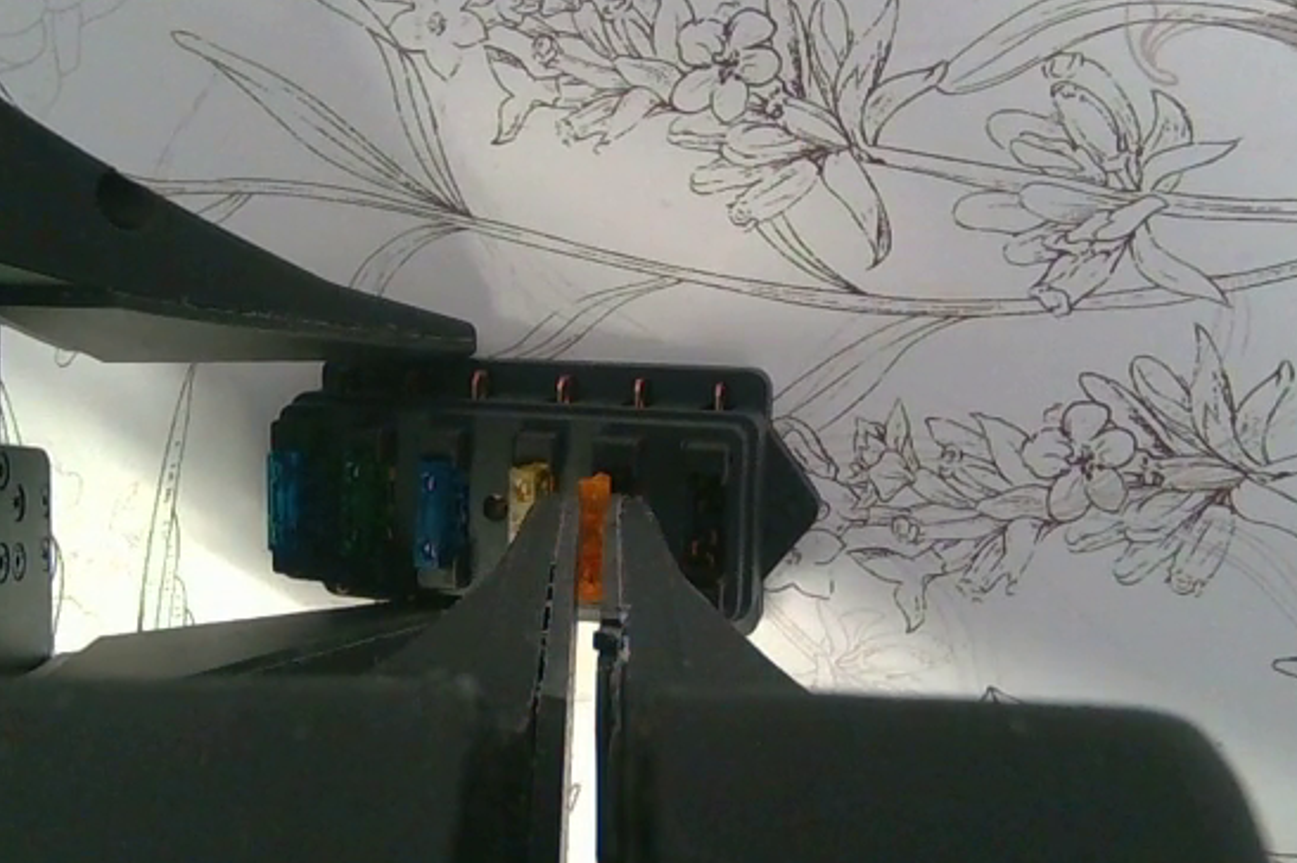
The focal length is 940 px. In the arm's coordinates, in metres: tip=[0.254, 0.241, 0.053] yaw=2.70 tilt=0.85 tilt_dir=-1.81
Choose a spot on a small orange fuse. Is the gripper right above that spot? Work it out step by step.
Small orange fuse: pixel (596, 489)
Going straight down, the gripper lands at: (624, 483)
Gap right in the picture ≈ 0.006 m (measured parallel to the ground, though from here the point appears left of the landing spot)
Gap up in the picture ≈ 0.005 m
Picture right, in the arm's axes = (cos(yaw), sin(yaw)) = (cos(2.70), sin(2.70)) = (-0.904, 0.427)
Picture up, in the arm's axes = (-sin(yaw), cos(yaw)) = (-0.427, -0.904)
Move = gap right * picture right + gap up * picture up = 0.006 * (-0.904, 0.427) + 0.005 * (-0.427, -0.904) = (-0.008, -0.002) m
Goal = tip + move = (0.254, 0.241) + (-0.008, -0.002) = (0.246, 0.239) m
Distance to move = sqrt((-0.008)^2 + (-0.002)^2) = 0.008 m
Lined up (within 0.02 m)? 0.008 < 0.02, so yes
